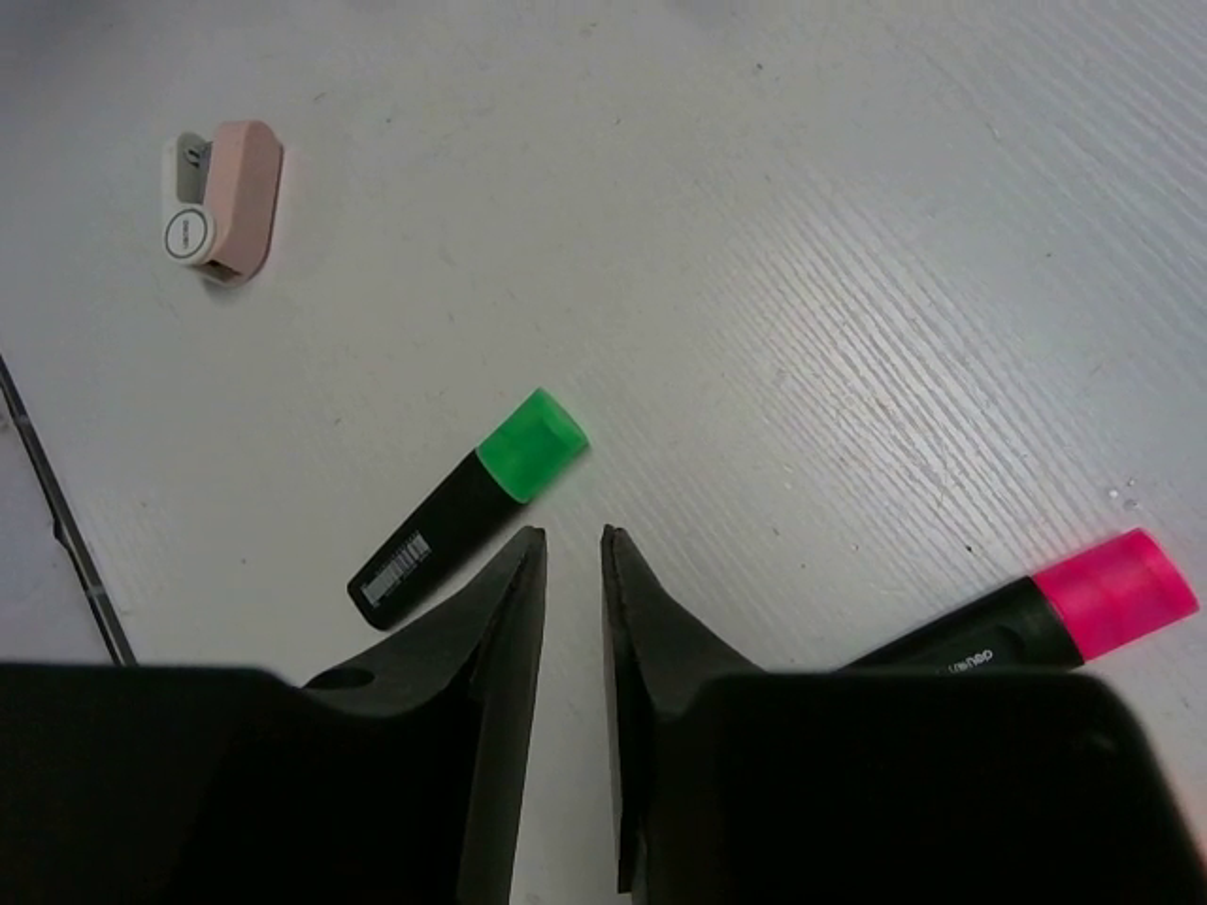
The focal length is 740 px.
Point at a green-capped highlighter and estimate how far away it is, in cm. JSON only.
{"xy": [538, 442], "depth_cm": 25.3}
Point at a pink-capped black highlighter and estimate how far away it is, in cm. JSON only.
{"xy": [1117, 592], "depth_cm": 19.8}
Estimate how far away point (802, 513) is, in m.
0.239
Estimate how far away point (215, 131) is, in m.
0.333
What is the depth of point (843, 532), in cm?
23.4
